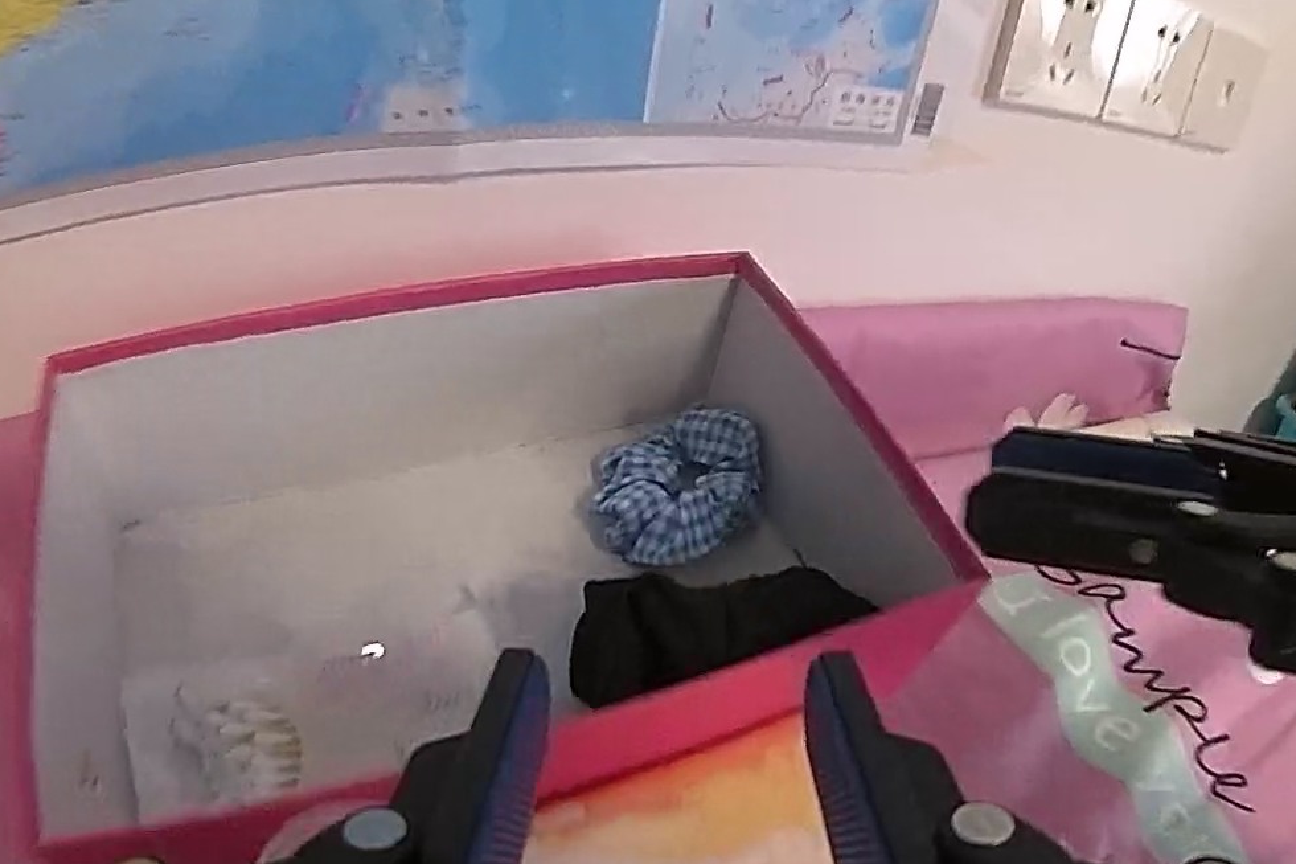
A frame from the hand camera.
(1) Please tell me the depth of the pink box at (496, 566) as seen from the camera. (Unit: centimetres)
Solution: It's 31.4 centimetres away.
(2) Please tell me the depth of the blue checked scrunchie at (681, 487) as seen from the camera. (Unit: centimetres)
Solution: It's 33.1 centimetres away.
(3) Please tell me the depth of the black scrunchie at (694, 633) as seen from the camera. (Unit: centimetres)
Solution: It's 22.5 centimetres away.
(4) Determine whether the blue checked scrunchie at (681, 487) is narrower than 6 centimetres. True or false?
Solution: false
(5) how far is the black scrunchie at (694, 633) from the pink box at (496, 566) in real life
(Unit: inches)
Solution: Straight line: 4.6 inches.
